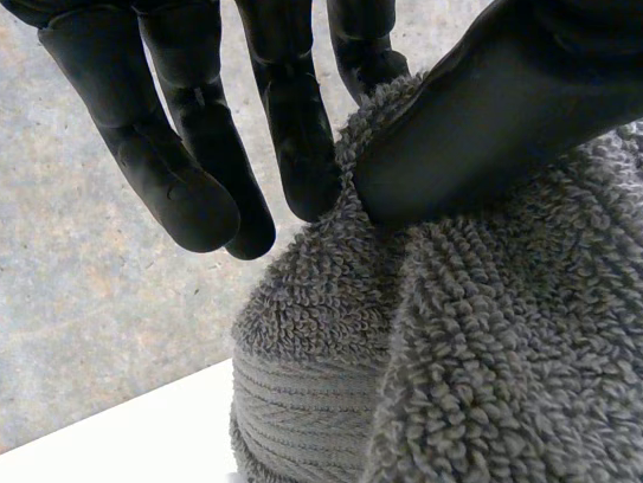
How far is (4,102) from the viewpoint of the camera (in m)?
0.535

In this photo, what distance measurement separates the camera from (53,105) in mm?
548

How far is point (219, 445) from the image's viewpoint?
39.5 cm

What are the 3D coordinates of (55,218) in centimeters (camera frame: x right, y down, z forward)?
(-31.1, -2.7, 55.4)

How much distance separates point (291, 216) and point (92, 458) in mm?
360

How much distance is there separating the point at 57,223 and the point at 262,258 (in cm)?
24.6

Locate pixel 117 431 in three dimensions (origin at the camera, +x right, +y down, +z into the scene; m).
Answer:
(-0.219, 0.206, 0.498)

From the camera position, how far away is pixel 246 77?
612mm

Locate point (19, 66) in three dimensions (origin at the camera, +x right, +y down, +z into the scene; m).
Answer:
(-0.337, -0.195, 0.537)

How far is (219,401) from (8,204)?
330mm

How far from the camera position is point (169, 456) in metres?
0.404

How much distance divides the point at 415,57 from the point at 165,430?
586 mm

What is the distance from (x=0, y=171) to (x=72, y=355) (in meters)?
0.228

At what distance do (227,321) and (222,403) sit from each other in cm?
15.1

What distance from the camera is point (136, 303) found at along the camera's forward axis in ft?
1.917

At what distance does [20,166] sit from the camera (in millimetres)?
542

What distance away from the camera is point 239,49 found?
1.995 feet

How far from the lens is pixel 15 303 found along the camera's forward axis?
54.6 centimetres
